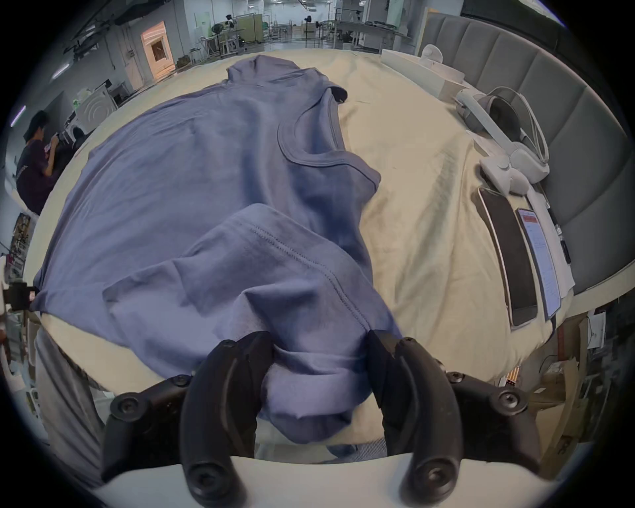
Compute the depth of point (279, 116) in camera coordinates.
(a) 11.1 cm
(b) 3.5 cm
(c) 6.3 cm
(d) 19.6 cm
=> (d) 19.6 cm
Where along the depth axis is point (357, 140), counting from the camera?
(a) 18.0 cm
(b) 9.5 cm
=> (a) 18.0 cm
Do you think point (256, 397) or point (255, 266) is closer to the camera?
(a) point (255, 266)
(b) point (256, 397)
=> (b) point (256, 397)
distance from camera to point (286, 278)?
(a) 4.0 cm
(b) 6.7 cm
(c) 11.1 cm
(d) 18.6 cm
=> (c) 11.1 cm
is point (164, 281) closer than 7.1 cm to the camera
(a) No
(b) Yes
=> (a) No
